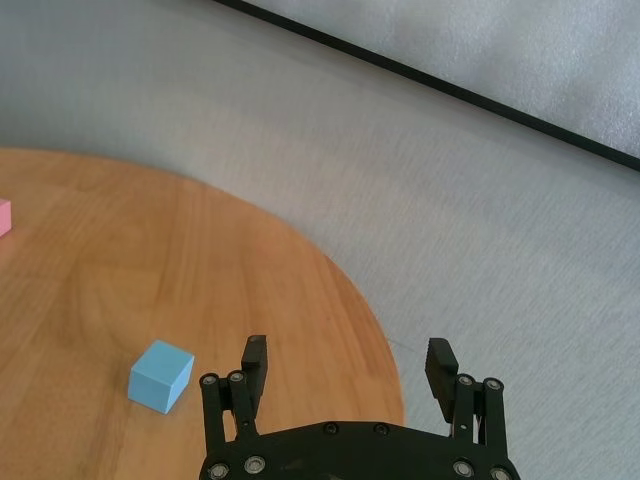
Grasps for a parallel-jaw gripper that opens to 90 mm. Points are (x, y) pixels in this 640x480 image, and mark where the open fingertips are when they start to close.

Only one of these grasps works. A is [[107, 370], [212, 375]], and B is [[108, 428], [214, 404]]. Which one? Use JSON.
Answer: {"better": "A", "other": "slips"}

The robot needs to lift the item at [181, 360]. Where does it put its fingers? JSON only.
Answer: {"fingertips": [[125, 370], [195, 399]]}

